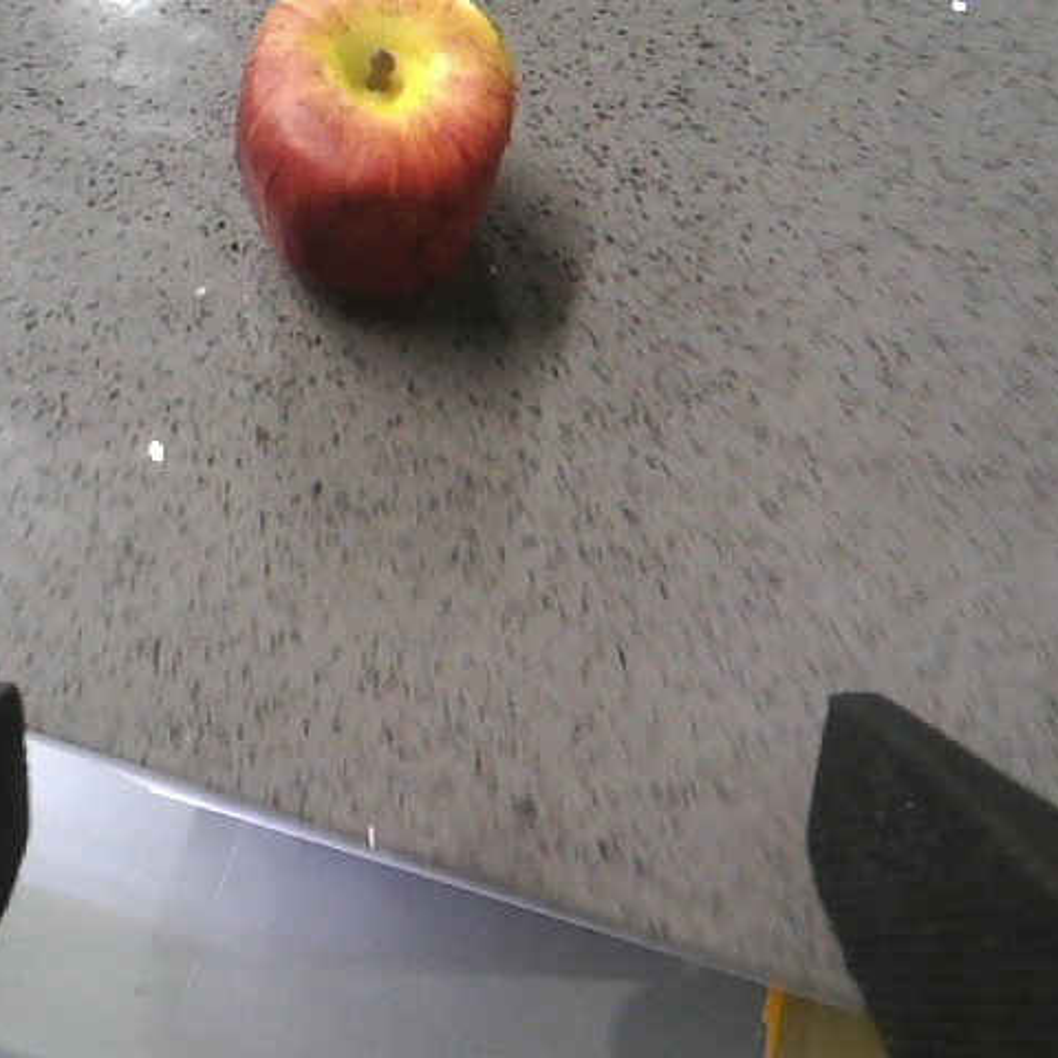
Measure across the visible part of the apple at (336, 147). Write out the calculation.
Actual size ~ 6.0 cm
Edge pixels: (236, 147), (503, 147)
Size in pixels = 503 - 236 = 267 px
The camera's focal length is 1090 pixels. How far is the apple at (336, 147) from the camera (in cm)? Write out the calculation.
Distance from the camera = focal length * actual size / size in pixels = 1090 * 6.0 / 267 = 24.5 cm
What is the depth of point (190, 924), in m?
1.032
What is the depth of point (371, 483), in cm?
27.3
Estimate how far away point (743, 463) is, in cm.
27.5
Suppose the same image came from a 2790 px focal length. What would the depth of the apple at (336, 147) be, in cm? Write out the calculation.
Distance from the camera = focal length * actual size / size in pixels = 2790 * 6.0 / 267 = 62.7 cm
